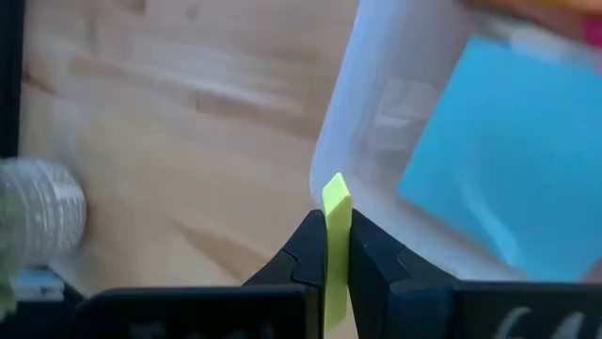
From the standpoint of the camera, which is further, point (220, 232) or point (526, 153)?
point (220, 232)

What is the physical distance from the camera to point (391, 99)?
0.15 metres

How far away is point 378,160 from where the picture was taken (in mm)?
156

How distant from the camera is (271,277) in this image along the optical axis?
61 mm

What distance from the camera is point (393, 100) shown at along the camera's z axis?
5.90 inches

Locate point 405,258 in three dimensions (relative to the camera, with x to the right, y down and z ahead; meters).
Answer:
(0.023, 0.020, 0.070)

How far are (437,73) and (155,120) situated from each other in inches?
8.03

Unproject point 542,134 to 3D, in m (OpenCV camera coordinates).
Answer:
(0.087, -0.014, 0.111)

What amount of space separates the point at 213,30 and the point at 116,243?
0.20 metres

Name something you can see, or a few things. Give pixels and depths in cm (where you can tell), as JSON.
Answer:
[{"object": "clear box", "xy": [350, 132]}, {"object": "tiny yellow block", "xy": [336, 218], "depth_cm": 8.9}, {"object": "light-blue notepad", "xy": [497, 174], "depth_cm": 12.1}]

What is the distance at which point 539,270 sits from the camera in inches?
4.64

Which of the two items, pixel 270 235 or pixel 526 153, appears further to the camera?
pixel 270 235

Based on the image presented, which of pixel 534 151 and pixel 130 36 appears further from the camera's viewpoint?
pixel 130 36

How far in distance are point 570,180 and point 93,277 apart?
36.7 centimetres

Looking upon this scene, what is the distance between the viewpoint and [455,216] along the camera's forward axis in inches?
5.18

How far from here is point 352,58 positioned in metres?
0.15

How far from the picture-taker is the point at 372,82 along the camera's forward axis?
15.3 centimetres

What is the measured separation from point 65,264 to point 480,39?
1.318 feet
